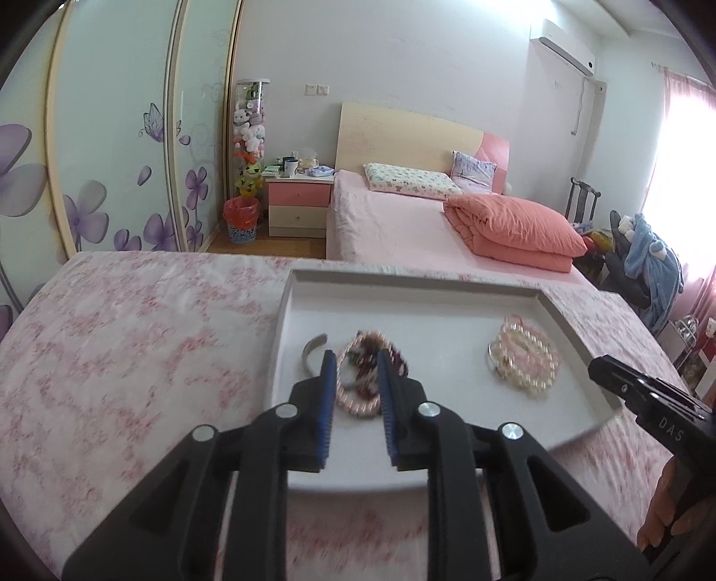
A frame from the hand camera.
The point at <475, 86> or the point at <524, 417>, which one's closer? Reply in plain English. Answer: Of the point at <475, 86> and the point at <524, 417>, the one nearer the lens is the point at <524, 417>.
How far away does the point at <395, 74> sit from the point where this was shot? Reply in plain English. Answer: The range from the camera to the point at <395, 74> is 5.2 ft.
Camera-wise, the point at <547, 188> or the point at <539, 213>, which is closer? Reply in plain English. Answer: Comparing the point at <547, 188> with the point at <539, 213>, the nearer to the camera is the point at <539, 213>.
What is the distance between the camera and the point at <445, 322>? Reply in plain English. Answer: The depth of the point at <445, 322> is 0.9 ft.
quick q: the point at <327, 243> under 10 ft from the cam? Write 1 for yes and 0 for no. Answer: 1
